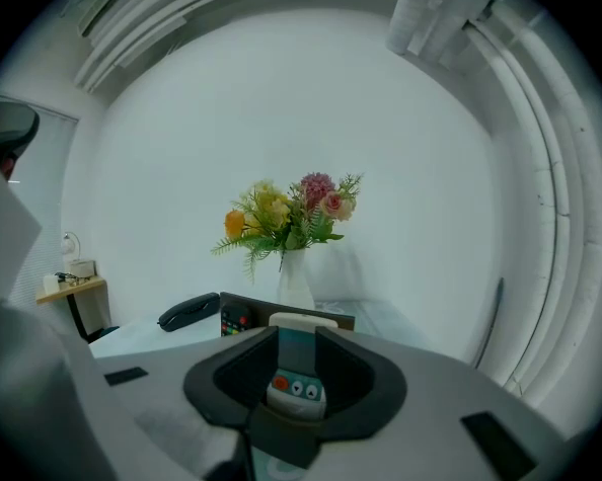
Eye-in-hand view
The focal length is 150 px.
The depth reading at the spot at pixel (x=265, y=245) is 0.262 m.
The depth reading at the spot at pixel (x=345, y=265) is 0.493 m.
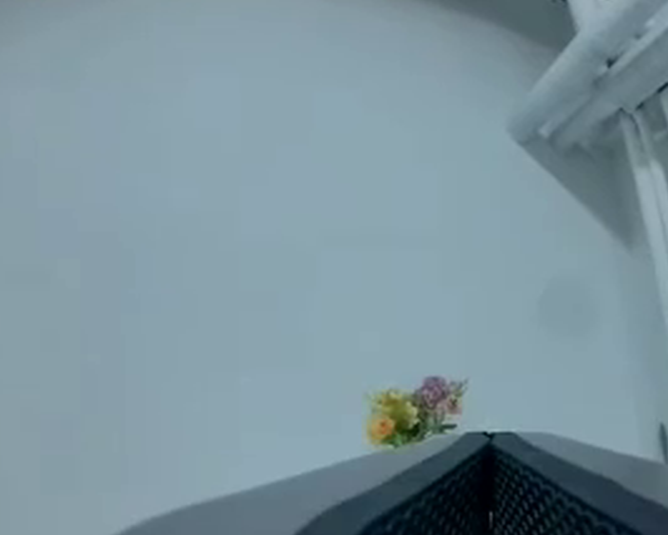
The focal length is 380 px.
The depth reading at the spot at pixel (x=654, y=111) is 0.915 m.
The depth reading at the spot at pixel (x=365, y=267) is 1.110 m.
